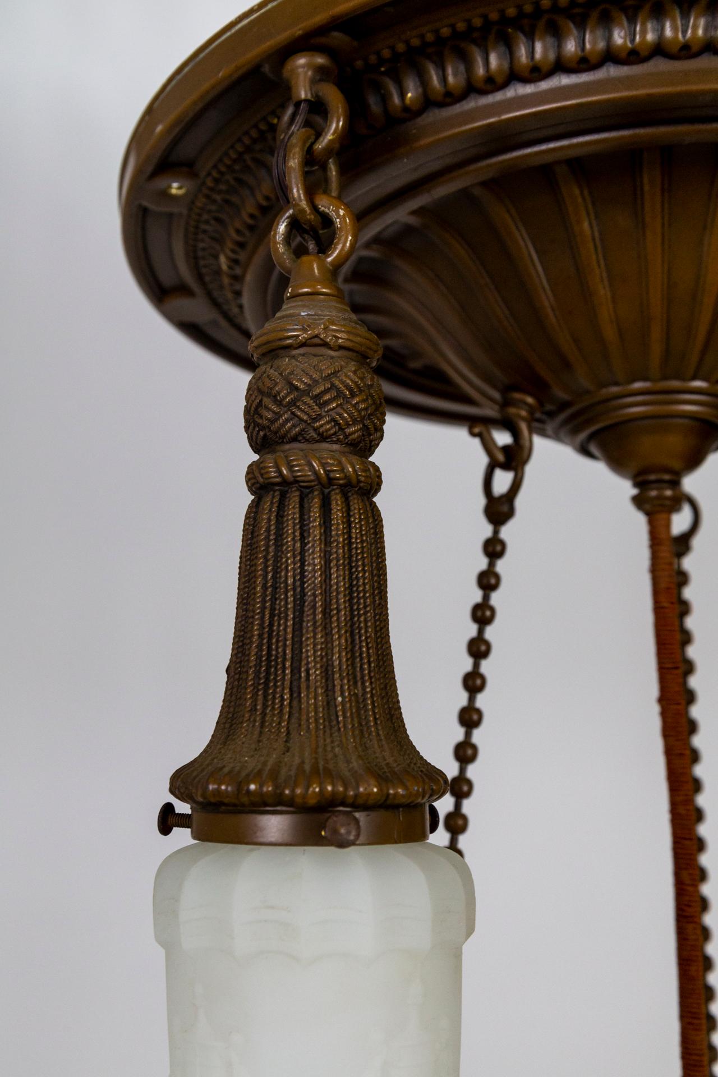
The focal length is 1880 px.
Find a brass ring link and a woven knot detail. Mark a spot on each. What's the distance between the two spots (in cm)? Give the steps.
Brass ring link: pixel (339, 237), depth ≈ 71.0 cm
Woven knot detail: pixel (314, 402), depth ≈ 67.7 cm
Gap across the image ≈ 6.5 cm
Depth gap = 71.0 - 67.7 = 3.3 cm
Distance = √(gap across the image² + depth gap²) = √(6.5² + 3.3²) = 7.3 cm
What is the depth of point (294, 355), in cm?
68.7
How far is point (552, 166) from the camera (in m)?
0.792
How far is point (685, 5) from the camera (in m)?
0.724
